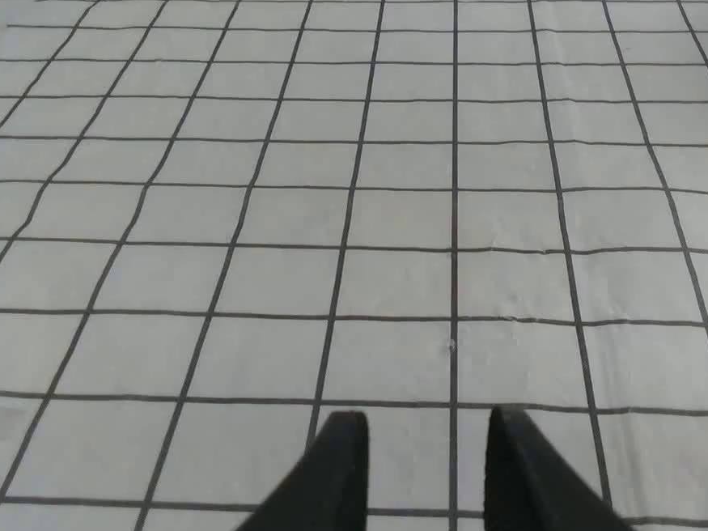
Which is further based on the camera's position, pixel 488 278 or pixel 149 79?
pixel 149 79

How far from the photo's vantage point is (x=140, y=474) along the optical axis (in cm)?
25.3

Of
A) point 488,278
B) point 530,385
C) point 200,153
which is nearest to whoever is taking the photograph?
point 530,385

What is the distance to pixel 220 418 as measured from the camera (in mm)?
267

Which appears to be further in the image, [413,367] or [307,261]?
[307,261]

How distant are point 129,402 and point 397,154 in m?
0.18

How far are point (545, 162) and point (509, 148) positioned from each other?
21 mm

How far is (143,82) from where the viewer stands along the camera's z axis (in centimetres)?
45.1

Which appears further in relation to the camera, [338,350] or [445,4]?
[445,4]

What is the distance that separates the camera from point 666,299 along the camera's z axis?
0.29 m

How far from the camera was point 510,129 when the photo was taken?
15.43 inches

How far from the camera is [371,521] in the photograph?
9.16 inches

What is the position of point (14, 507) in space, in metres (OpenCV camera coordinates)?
(-0.111, 0.079, 0.248)

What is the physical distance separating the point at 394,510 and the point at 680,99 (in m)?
0.29

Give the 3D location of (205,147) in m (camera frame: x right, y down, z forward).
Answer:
(-0.079, -0.063, 0.396)

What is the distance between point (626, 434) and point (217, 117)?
0.28 metres

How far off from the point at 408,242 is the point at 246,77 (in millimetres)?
182

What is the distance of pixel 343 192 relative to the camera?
1.181 feet

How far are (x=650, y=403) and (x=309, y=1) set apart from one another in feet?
1.25

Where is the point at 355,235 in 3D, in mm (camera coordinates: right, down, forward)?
(1, -14, 335)

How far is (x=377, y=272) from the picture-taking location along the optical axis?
0.32 meters

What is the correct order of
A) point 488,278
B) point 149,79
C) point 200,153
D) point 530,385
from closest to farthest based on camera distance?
point 530,385, point 488,278, point 200,153, point 149,79

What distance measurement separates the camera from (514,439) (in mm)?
100
